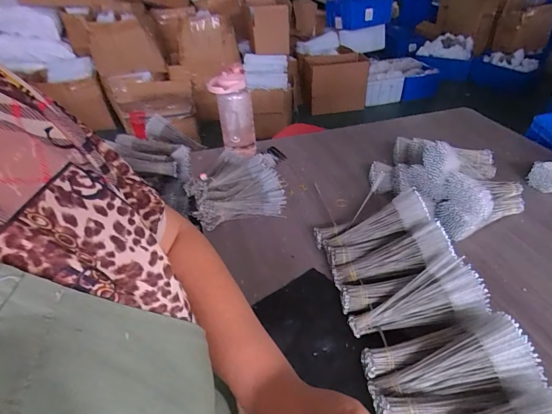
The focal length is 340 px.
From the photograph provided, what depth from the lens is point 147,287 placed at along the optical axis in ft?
0.684

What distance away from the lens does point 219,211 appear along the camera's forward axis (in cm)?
89.8

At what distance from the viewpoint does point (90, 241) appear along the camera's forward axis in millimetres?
195

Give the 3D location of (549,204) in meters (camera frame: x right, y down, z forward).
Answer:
(0.778, -0.007, 0.910)

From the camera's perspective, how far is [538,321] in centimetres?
62.6

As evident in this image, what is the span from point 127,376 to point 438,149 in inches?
34.00

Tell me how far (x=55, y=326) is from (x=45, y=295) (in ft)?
0.049

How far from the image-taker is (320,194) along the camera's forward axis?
99.8 cm

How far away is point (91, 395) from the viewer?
15.2 centimetres

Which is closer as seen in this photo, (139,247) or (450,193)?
(139,247)

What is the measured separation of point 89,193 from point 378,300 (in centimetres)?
55.9

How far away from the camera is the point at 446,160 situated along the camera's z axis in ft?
2.686

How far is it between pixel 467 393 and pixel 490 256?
398 millimetres

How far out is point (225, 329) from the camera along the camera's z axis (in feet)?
1.039

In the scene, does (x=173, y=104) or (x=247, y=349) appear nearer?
(x=247, y=349)

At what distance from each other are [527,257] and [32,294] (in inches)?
35.86

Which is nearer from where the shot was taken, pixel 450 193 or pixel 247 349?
pixel 247 349

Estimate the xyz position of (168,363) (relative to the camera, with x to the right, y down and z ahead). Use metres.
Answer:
(-0.058, 0.085, 0.190)

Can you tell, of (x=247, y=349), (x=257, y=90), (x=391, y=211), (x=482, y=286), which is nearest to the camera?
(x=247, y=349)

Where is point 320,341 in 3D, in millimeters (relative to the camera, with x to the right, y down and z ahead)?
(85, 253, 633)

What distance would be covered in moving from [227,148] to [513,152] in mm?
1040

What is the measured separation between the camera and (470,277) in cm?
55.4

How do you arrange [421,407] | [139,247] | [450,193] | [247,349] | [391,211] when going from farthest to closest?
[450,193], [391,211], [421,407], [247,349], [139,247]
